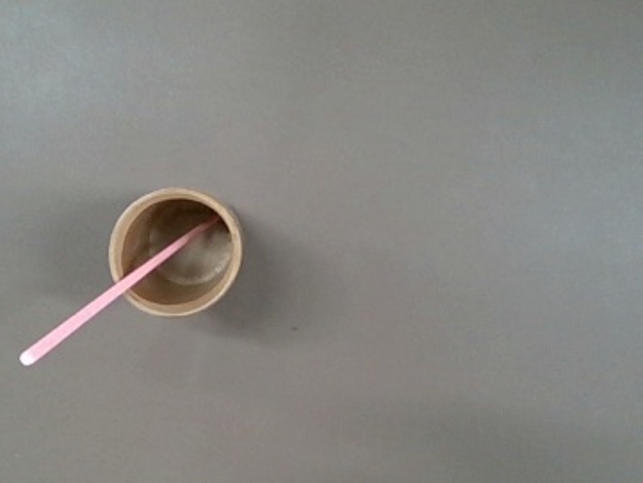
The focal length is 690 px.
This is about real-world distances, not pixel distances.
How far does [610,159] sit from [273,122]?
26.6 centimetres

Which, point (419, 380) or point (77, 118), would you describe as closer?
point (77, 118)

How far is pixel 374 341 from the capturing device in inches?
22.33

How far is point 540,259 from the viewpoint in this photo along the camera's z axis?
0.576 meters

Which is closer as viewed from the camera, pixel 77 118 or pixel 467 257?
pixel 77 118

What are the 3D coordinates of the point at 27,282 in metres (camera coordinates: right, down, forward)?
(-0.239, 0.033, 0.538)

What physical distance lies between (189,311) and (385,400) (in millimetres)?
216

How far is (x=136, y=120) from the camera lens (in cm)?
54.0

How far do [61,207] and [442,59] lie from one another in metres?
0.321

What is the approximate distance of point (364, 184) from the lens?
55.9 centimetres

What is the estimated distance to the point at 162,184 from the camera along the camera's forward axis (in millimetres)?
545

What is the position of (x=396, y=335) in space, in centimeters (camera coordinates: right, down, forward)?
(6.0, 7.8, 56.9)

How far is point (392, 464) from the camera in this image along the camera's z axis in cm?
57.5

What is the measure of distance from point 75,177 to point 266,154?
0.501 ft

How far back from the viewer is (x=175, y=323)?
0.552 m

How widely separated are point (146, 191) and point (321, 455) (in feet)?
0.856

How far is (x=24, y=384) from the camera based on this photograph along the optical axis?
1.779 ft

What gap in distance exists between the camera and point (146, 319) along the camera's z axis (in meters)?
0.549

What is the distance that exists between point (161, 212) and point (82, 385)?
0.528 feet

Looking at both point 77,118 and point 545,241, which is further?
point 545,241

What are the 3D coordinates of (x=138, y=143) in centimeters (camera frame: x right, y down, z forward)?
(-14.5, -7.7, 54.1)
